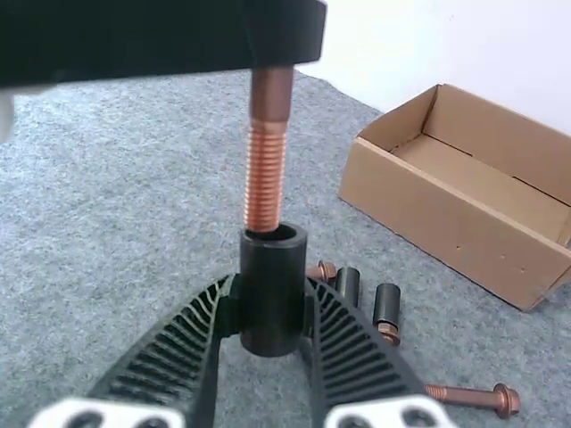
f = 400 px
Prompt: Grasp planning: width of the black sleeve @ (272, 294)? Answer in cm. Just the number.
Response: 2.0

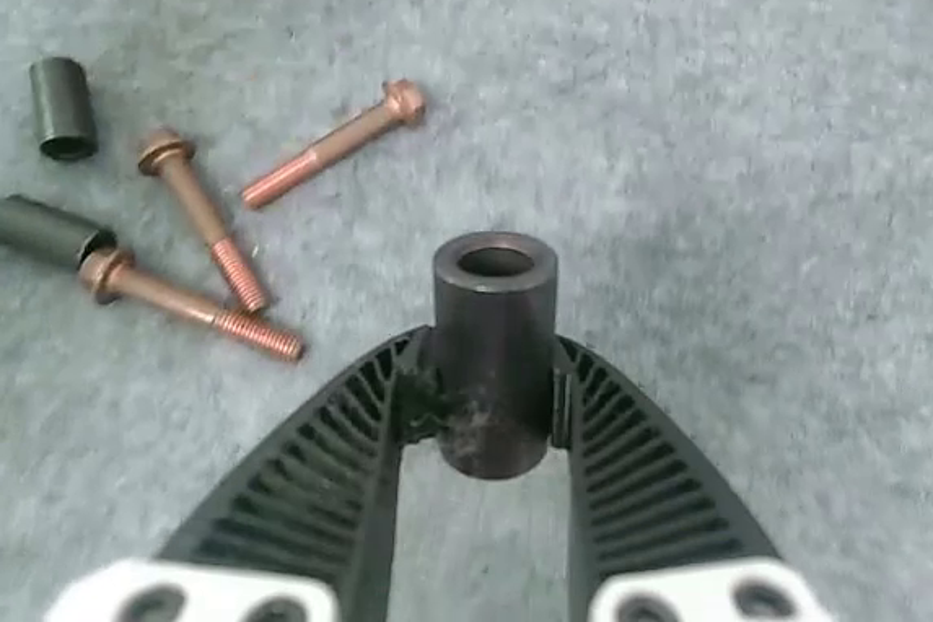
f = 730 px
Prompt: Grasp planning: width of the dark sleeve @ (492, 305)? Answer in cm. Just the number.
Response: 2.1

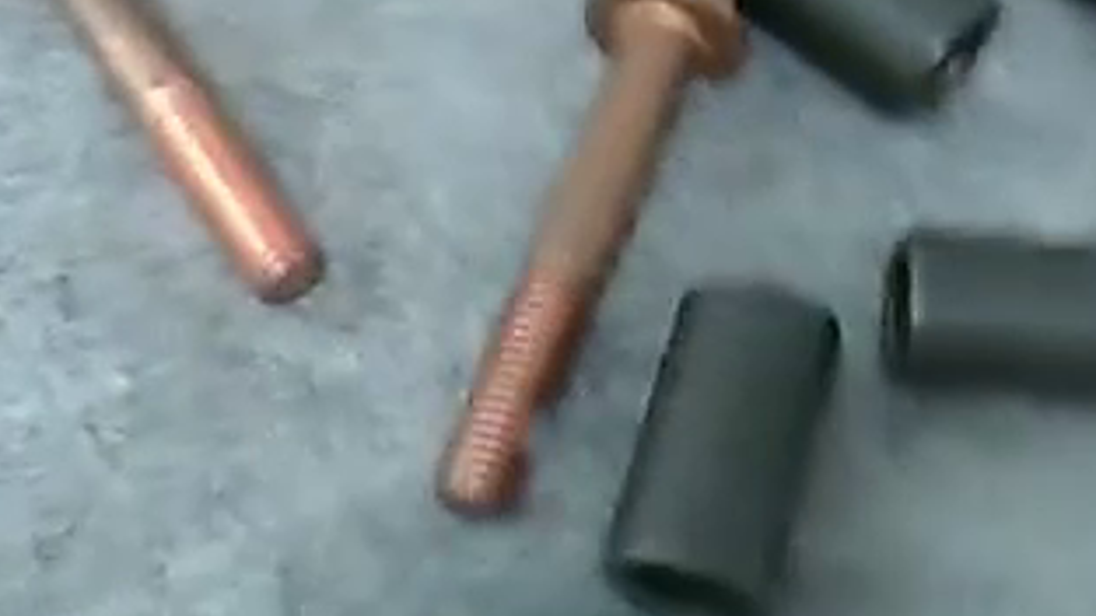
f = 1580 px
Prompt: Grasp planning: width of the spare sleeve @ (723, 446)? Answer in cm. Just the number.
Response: 1.8

